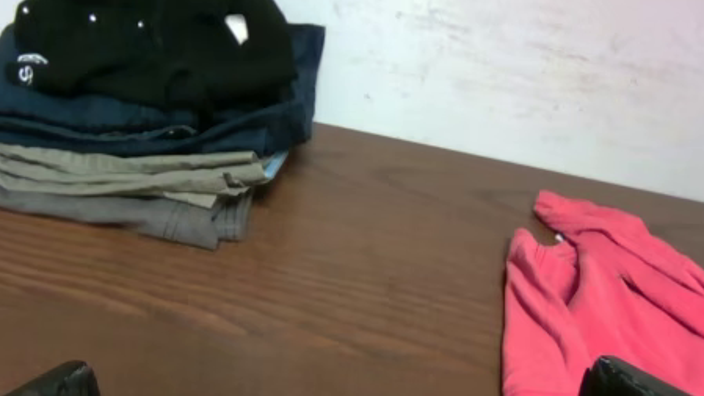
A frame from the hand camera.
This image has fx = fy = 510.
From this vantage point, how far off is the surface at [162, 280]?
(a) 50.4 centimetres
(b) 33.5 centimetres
b
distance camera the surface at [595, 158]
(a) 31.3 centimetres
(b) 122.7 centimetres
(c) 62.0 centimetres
c
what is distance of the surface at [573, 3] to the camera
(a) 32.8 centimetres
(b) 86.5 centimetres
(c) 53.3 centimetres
c
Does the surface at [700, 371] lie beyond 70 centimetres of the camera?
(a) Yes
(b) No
b
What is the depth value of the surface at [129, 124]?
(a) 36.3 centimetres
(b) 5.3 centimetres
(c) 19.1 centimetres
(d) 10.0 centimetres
a
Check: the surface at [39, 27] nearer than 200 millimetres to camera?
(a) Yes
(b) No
b
